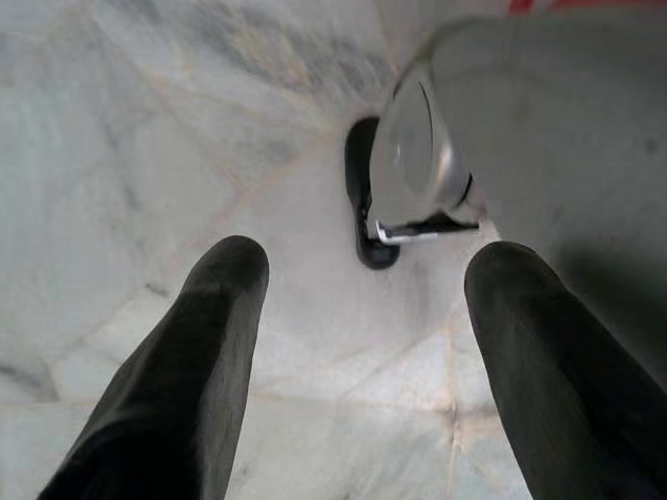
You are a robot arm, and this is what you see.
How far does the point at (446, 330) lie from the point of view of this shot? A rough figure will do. Roughly 0.60 metres.
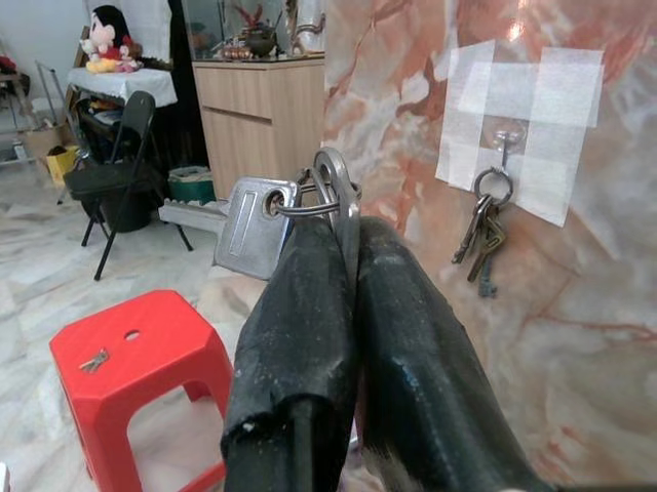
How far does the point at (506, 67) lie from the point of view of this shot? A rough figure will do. Roughly 0.28 metres.
